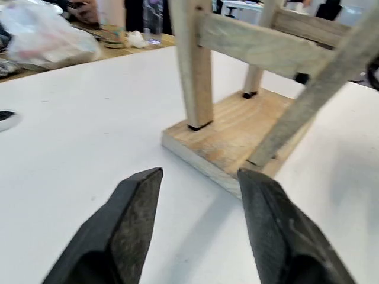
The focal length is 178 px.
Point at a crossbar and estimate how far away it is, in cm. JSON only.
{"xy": [261, 47], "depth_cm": 12.0}
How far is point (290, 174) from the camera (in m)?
0.217
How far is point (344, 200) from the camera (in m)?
0.199
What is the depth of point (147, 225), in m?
0.078
